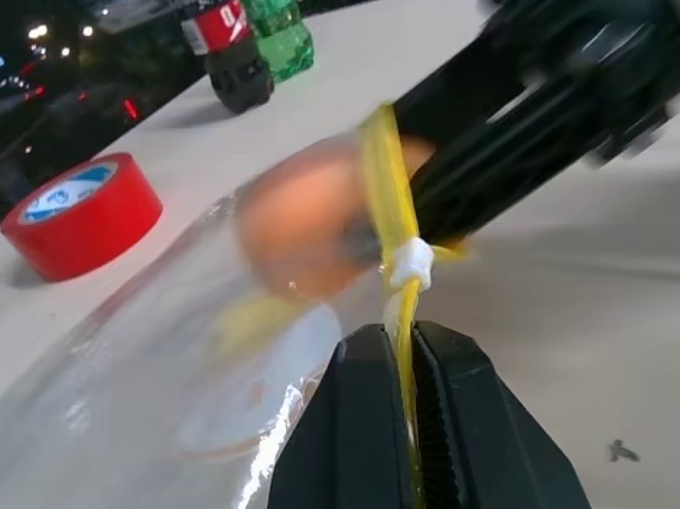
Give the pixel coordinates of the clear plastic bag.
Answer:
(98, 418)

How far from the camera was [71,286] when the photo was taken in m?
0.40

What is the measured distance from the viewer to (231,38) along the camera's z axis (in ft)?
1.70

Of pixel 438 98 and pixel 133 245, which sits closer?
pixel 438 98

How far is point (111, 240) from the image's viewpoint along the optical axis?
0.41 metres

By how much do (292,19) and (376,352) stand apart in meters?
0.55

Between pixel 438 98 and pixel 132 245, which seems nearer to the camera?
pixel 438 98

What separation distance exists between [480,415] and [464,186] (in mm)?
88

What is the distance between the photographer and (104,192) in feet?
1.33

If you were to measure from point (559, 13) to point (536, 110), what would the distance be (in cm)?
2.4

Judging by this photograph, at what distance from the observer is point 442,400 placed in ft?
0.23

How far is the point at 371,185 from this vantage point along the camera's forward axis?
0.13m

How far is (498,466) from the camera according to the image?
0.06 meters

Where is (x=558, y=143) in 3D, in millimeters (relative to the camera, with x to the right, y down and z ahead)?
(54, -27, 144)

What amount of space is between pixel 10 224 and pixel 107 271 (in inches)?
3.40

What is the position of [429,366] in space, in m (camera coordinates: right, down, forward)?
(0.012, 0.016, 0.079)

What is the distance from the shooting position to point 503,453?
6.3 cm

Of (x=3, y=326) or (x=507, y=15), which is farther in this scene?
(x=3, y=326)
